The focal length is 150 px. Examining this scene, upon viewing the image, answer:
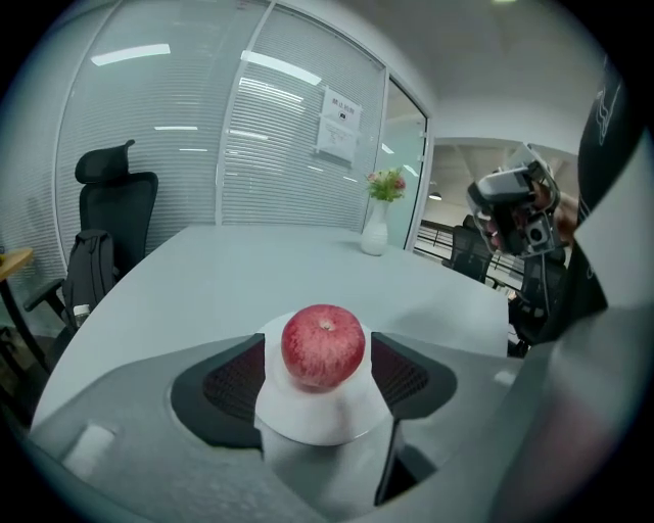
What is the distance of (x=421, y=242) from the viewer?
2.56 m

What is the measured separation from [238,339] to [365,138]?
1.43 m

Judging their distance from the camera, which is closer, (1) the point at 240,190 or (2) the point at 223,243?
(2) the point at 223,243

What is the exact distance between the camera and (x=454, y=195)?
3859 millimetres

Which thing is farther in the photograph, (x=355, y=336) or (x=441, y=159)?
(x=441, y=159)

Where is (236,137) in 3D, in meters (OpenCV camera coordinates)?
(-0.463, -0.637, 0.609)

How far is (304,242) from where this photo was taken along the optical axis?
0.60 metres

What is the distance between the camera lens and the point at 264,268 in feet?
1.13

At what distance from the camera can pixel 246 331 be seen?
17.0 cm

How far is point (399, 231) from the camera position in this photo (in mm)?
1739

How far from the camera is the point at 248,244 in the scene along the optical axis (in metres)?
0.49

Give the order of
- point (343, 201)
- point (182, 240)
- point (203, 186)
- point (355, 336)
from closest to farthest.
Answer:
point (355, 336) < point (182, 240) < point (203, 186) < point (343, 201)

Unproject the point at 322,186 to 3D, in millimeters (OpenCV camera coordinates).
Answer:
(-23, -496, 983)

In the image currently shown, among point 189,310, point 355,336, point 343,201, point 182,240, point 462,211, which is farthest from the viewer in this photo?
point 462,211

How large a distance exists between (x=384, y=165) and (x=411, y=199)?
2.245 ft

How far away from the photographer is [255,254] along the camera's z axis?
41.1 cm

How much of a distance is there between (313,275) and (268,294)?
12.1 cm

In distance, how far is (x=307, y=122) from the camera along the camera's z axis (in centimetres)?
76.2

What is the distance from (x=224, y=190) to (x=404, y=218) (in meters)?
1.80

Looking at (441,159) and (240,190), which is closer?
(240,190)

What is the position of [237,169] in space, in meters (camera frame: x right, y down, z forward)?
(-0.464, -0.478, 0.678)

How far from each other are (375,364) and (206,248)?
20.07 inches

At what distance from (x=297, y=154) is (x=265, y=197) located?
331 mm
